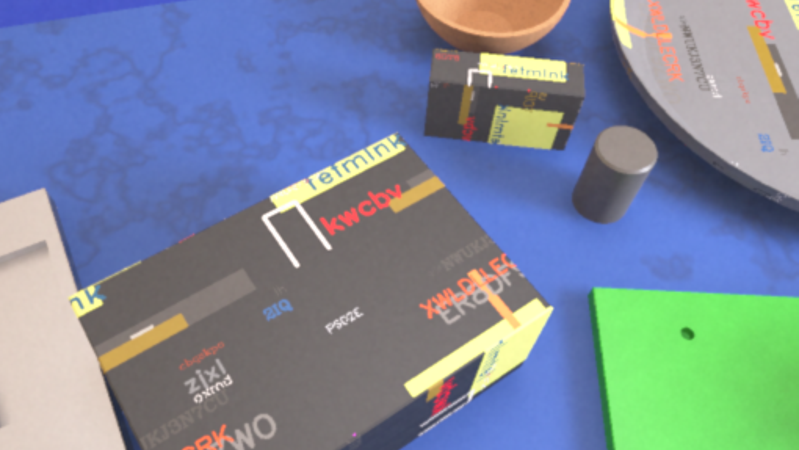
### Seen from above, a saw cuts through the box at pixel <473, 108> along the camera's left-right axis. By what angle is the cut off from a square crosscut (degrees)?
87

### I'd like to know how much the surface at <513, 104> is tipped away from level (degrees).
90

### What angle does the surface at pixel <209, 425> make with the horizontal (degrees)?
0

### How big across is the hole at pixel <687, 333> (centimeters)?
0.6

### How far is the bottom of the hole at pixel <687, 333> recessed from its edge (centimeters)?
0.5

